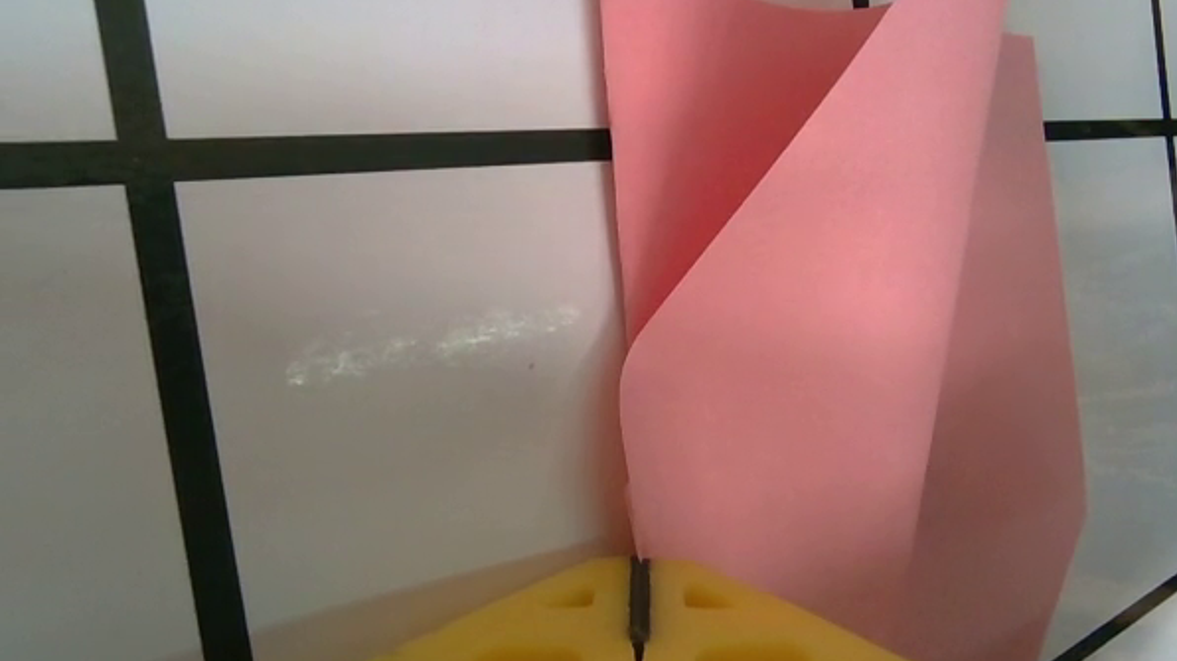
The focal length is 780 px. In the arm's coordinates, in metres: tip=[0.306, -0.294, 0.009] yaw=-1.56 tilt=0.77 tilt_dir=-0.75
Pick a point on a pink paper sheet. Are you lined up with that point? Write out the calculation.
Pink paper sheet: pixel (850, 397)
Going straight down, the gripper lands at: (626, 590)
Error right in the picture ≈ 0.030 m
Error up in the picture ≈ 0.023 m
Picture right, in the arm's axes = (cos(yaw), sin(yaw)) = (cos(-1.56), sin(-1.56)) = (0.011, -1.000)
Picture up, in the arm's axes = (-sin(yaw), cos(yaw)) = (1.000, 0.011)
Move = error right × picture right + error up × picture up = 0.030 × (0.011, -1.000) + 0.023 × (1.000, 0.011) = (0.023, -0.030) m
Goal = tip + move = (0.306, -0.294) + (0.023, -0.030) = (0.329, -0.324) m
Length of the move = √(0.023² + (-0.030)²) = 0.038 m
Lined up (within 0.02 m)? 0.038 ≥ 0.02, so no
